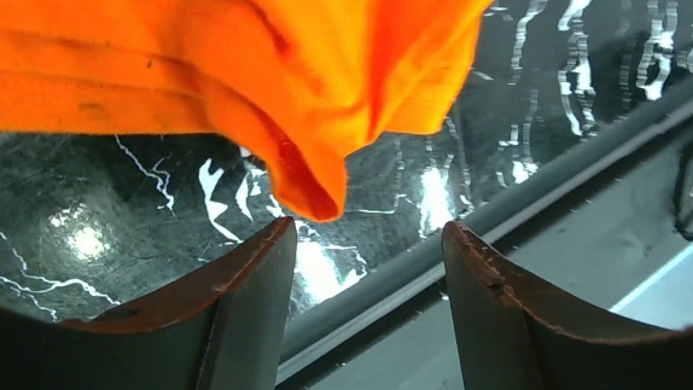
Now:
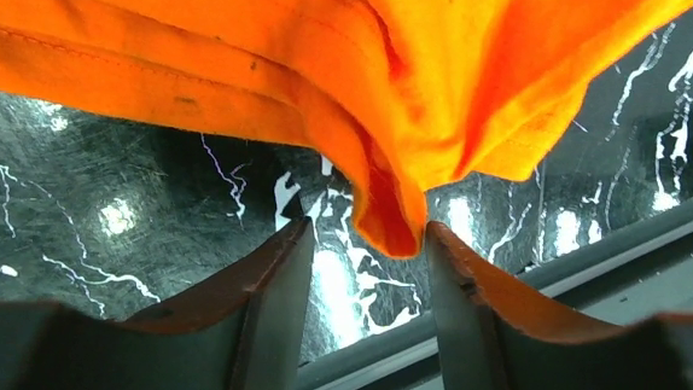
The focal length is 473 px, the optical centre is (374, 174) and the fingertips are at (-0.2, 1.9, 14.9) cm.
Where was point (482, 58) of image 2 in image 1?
[369, 25]
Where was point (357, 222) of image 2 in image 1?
[278, 195]
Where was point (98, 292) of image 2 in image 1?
[46, 300]
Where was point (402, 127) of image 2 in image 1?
[306, 101]
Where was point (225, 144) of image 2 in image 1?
[140, 141]
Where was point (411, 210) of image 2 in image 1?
[325, 175]
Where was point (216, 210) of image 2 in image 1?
[146, 205]
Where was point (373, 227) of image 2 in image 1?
[296, 197]
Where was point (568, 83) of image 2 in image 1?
[444, 37]
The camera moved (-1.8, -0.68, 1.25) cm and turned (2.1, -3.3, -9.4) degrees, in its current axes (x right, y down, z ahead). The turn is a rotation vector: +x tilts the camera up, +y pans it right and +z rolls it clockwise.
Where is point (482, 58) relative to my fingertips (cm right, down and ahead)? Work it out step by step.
In image 1: (369, 25)
Lens distortion: small
Corrected for the turn = (369, 25) rotated by (-2.1, 3.3, 9.4) degrees = (419, 47)
Disparity in x = 419 - 482 = -63 px
Pixels from centre = 419 - 374 = 45 px
Depth = (focal length * move right - pixels from centre * move ahead) / disparity = (473 * (-1.8) - 45 * 1.25) / (-63) = (-851.4 - 56.25) / (-63) = -907.65 / (-63) = 14.4 cm
Right of the camera = (x - centre x) * depth / focal length = (482 - 374) * 14.4 / 473 = 3.3 cm
Down from the camera = (y - centre y) * depth / focal length = (58 - 174) * 14.4 / 473 = -3.5 cm
Offset = (right, down, depth) - fingertips = (3.3, -3.5, 14.4) - (-0.2, 1.9, 14.9) = (3.5, -5.4, -0.5) cm
Between the fingers? no
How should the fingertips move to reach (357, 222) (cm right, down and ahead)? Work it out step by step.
In image 1: (278, 195)
Lens distortion: small
Corrected for the turn = (278, 195) rotated by (-2.1, 3.3, 9.4) degrees = (302, 198)
Disparity in x = 302 - 357 = -55 px
Pixels from centre = 302 - 374 = -72 px
Depth = (focal length * move right - pixels from centre * move ahead) / disparity = (473 * (-1.8) - (-72) * 1.25) / (-55) = (-851.4 - (-90)) / (-55) = -761.4 / (-55) = 13.8 cm
Right of the camera = (x - centre x) * depth / focal length = (357 - 374) * 13.8 / 473 = -0.5 cm
Down from the camera = (y - centre y) * depth / focal length = (222 - 174) * 13.8 / 473 = 1.4 cm
Offset = (right, down, depth) - fingertips = (-0.5, 1.4, 13.8) - (-0.2, 1.9, 14.9) = (-0.3, -0.5, -1.1) cm
Between the fingers? maybe
